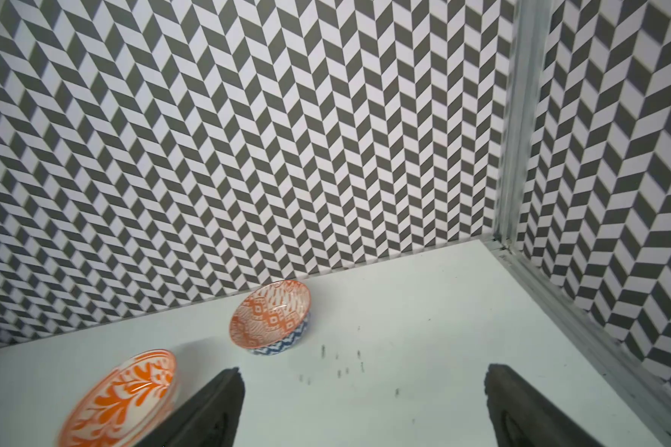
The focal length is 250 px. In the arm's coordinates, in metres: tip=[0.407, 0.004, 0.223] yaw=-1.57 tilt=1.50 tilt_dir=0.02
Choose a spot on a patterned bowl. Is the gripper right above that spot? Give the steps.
Patterned bowl: at (270, 321)
Going straight down, the gripper lands: below the picture
Error right in the picture ≈ -0.173 m
Error up in the picture ≈ 0.224 m
Picture right, in the arm's axes = (cos(yaw), sin(yaw)) = (cos(-1.57), sin(-1.57)) = (0.001, -1.000)
Picture up, in the arm's axes = (-sin(yaw), cos(yaw)) = (1.000, 0.001)
Move = error right × picture right + error up × picture up = -0.173 × (0.001, -1.000) + 0.224 × (1.000, 0.001) = (0.224, 0.173) m
New position = tip + move = (0.407, 0.004) + (0.224, 0.173) = (0.631, 0.177) m
Length of the move = √(0.224² + 0.173²) = 0.283 m
Lined up (within 0.02 m)? 0.283 ≥ 0.02, so no
